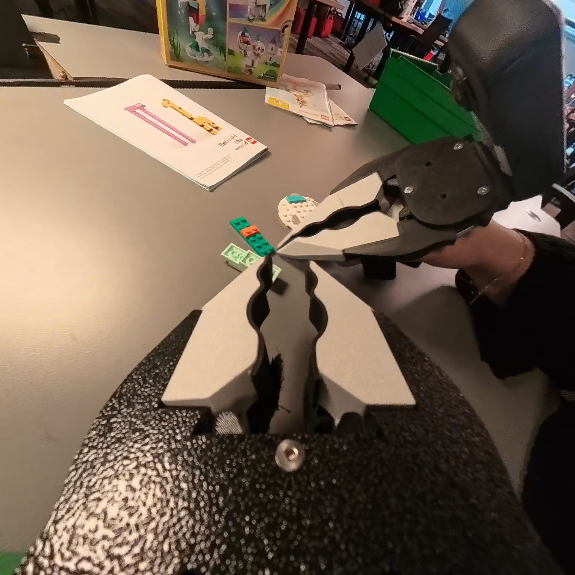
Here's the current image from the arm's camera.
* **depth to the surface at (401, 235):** 17cm.
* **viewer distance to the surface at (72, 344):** 14cm.
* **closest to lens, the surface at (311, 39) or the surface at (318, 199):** The surface at (318, 199).
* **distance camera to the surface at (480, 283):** 26cm.
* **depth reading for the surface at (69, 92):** 26cm.
